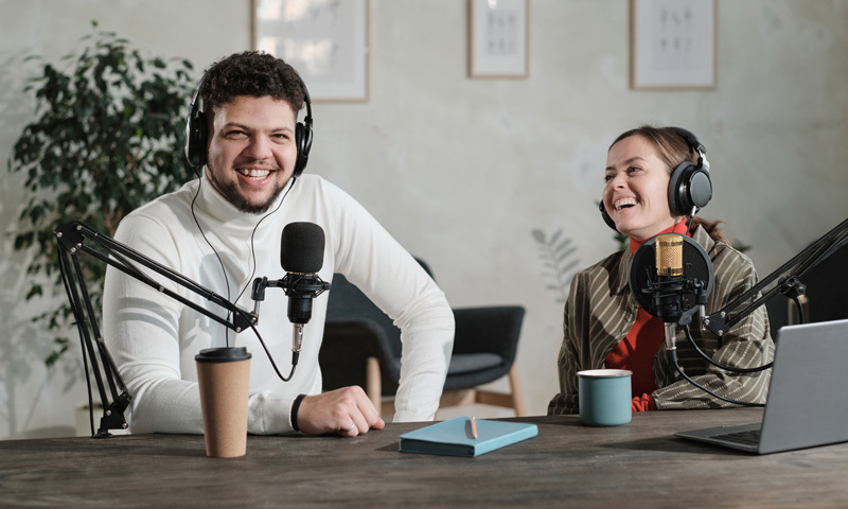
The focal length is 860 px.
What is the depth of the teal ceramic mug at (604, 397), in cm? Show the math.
Opposite edges: (604, 368), (604, 426)
Actual size across the view ≈ 9.4 cm
Size in pixels = 426 - 368 = 58 px
Distance = focal length · actual size / size in pixels = 860 · 9.4 / 58 = 139.4 cm
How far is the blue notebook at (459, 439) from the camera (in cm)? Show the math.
Opposite edges: (400, 436), (536, 436)
Actual size across the view ≈ 19.9 cm
Size in pixels = 536 - 400 = 136 px
Distance = focal length · actual size / size in pixels = 860 · 19.9 / 136 = 125.8 cm
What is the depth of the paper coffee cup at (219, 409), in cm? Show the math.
Opposite edges: (223, 347), (223, 458)
Actual size across the view ≈ 15.5 cm
Size in pixels = 458 - 347 = 111 px
Distance = focal length · actual size / size in pixels = 860 · 15.5 / 111 = 120.1 cm
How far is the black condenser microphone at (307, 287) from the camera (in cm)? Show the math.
Opposite edges: (287, 224), (299, 351)
Actual size across the view ≈ 20.0 cm
Size in pixels = √((299 - 287)² + (351 - 224)²) = 128 px
Distance = focal length · actual size / size in pixels = 860 · 20.0 / 128 = 134.4 cm
